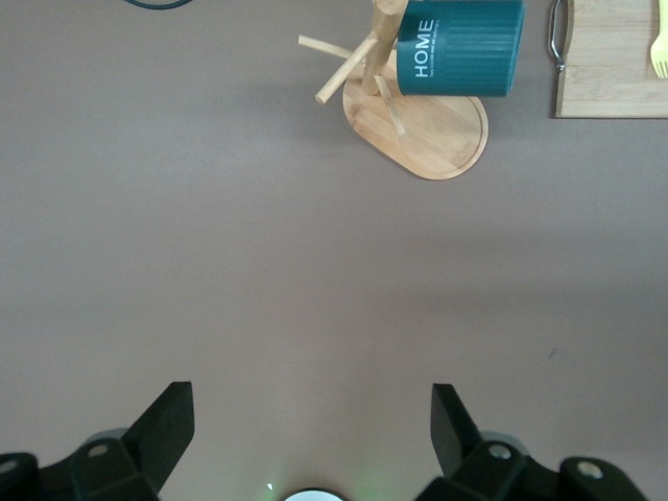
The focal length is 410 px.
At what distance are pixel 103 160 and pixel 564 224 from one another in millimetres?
701

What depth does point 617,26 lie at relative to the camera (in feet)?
1.772

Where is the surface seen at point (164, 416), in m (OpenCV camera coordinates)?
(-0.054, 0.051, 0.126)

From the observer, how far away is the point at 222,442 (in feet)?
2.250

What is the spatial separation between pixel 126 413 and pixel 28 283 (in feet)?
0.871

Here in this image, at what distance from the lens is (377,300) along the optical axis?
2.080ft

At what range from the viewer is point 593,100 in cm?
55.8

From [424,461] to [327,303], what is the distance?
32.3 cm

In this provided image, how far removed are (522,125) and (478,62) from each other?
0.287 m

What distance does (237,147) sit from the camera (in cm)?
59.7

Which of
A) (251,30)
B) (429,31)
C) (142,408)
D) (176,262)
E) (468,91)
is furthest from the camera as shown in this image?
(142,408)

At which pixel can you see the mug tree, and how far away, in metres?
(427, 130), 0.578 metres

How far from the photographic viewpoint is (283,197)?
60.9 centimetres

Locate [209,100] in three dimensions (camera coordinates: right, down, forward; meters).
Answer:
(-0.187, -0.225, 0.587)

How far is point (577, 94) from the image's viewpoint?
0.557 m

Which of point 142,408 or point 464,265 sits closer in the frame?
point 464,265

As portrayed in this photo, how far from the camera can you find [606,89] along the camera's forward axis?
0.555m

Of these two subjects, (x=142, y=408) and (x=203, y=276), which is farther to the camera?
(x=142, y=408)
